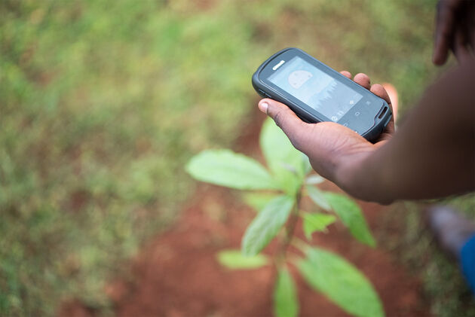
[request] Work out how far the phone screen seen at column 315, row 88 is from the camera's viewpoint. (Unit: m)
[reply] About 0.537 m.
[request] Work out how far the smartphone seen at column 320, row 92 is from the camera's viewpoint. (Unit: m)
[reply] About 0.535 m.
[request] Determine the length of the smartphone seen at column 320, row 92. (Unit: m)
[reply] About 0.122 m.
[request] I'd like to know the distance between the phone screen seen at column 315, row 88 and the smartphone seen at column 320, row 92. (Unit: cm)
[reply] About 0.7 cm.
